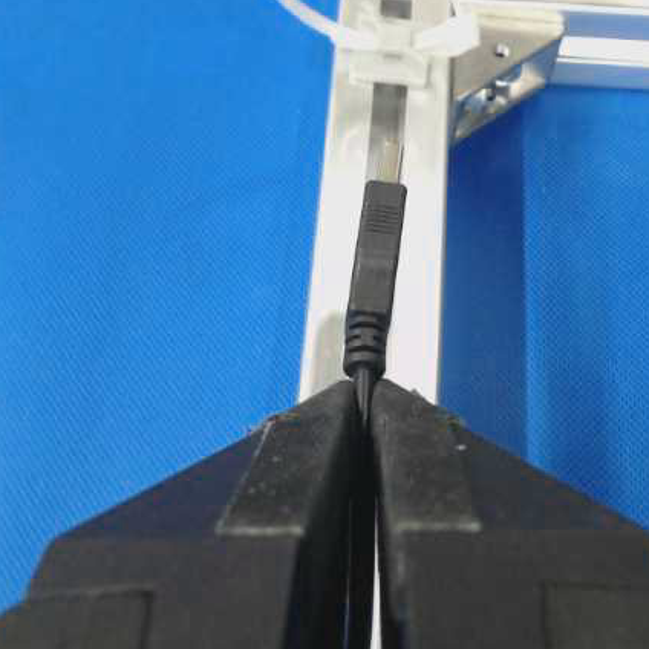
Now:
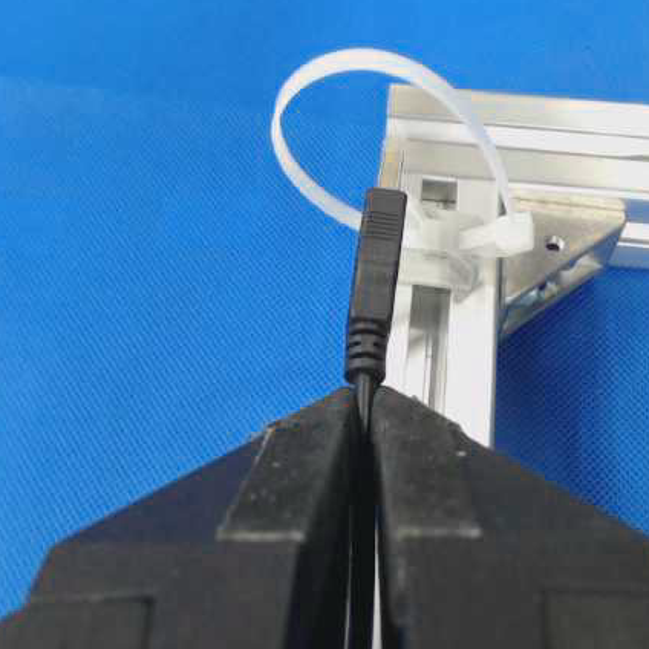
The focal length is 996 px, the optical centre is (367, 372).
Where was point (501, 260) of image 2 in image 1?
[452, 61]
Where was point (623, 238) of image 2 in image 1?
[563, 54]
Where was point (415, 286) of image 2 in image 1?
[376, 85]
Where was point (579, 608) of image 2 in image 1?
on the gripper
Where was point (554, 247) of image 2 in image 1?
[500, 55]
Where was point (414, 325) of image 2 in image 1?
[375, 126]
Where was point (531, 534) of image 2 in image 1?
on the gripper
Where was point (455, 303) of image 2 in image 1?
[411, 105]
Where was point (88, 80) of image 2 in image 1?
out of view
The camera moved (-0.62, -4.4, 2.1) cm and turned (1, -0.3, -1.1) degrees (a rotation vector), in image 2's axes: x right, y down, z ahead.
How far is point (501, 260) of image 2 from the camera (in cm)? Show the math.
Match in image 1: (452, 61)
Lens distortion: small
Without the rotation = (452, 61) rotated by (-1, 0.3, 1.1) degrees = (463, 82)
Disparity in y = 82 - 260 = -178 px
Pixels from centre = 82 - 372 = -290 px
Depth = (focal length × move down - pixels from centre × move ahead) / disparity = (996 × (-4.4) - (-290) × 2.1) / (-178) = (-4382.4 - (-609)) / (-178) = -3773.4 / (-178) = 21.2 cm
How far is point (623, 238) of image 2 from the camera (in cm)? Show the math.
Match in image 1: (563, 54)
Lens distortion: small
Without the rotation = (563, 54) rotated by (-1, 0.3, 1.1) degrees = (573, 77)
Disparity in y = 77 - 238 = -161 px
Pixels from centre = 77 - 372 = -295 px
Depth = (focal length × move down - pixels from centre × move ahead) / disparity = (996 × (-4.4) - (-295) × 2.1) / (-161) = (-4382.4 - (-619.5)) / (-161) = -3762.9 / (-161) = 23.4 cm
